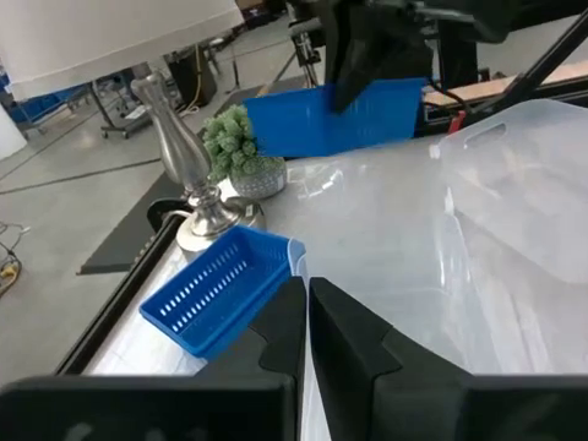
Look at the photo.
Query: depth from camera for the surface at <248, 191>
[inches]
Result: 24.5
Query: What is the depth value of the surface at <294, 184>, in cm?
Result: 66.0
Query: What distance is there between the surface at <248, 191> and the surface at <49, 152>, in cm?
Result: 533.8
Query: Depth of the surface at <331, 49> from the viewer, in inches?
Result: 12.2
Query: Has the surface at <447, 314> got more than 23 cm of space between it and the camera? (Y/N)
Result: Y
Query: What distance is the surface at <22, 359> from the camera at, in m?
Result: 1.883
